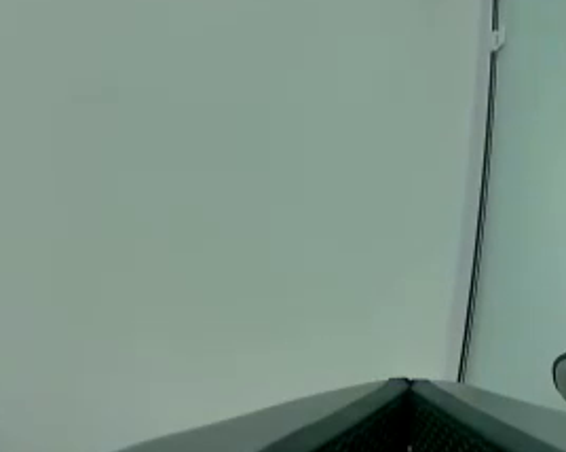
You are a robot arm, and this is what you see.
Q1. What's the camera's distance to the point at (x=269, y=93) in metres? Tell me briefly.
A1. The point at (x=269, y=93) sits about 0.750 m away.

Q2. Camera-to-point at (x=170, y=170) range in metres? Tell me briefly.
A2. Looks like 0.705 m.

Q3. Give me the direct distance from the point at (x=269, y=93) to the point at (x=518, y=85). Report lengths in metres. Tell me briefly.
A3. My estimate is 0.674 m.

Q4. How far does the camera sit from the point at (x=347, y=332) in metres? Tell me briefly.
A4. Approximately 0.793 m.

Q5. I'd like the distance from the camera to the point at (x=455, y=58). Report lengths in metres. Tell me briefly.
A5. Close to 0.828 m.

